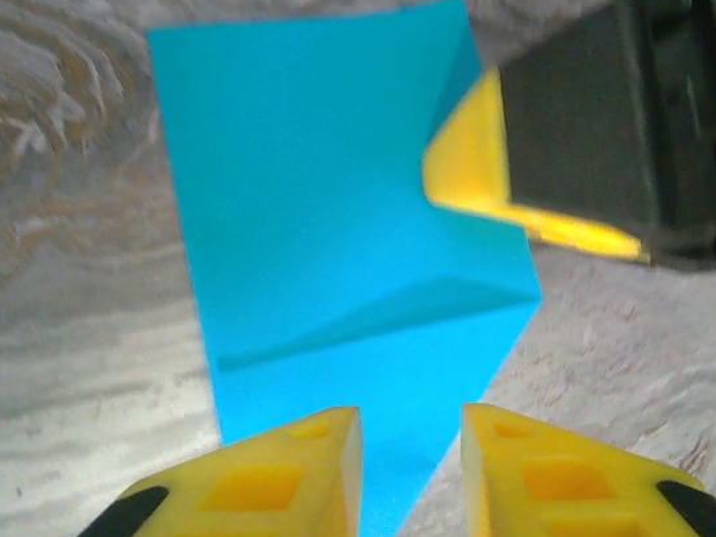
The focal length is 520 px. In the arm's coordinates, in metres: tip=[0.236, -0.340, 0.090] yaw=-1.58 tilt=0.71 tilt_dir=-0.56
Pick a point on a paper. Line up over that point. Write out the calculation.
Paper: at (346, 291)
Where the gripper would land: (322, 388)
Offset right in the picture ≈ 0.006 m
Offset up in the picture ≈ 0.027 m
Picture right, in the arm's axes = (cos(yaw), sin(yaw)) = (cos(-1.58), sin(-1.58)) = (-0.009, -1.000)
Picture up, in the arm's axes = (-sin(yaw), cos(yaw)) = (1.000, -0.009)
Move = offset right × picture right + offset up × picture up = 0.006 × (-0.009, -1.000) + 0.027 × (1.000, -0.009) = (0.027, -0.006) m
Goal = tip + move = (0.236, -0.340) + (0.027, -0.006) = (0.263, -0.346) m
Distance to move = √(0.027² + (-0.006)²) = 0.028 m
Lined up before the move (within 0.02 m)? 0.028 ≥ 0.02, so no
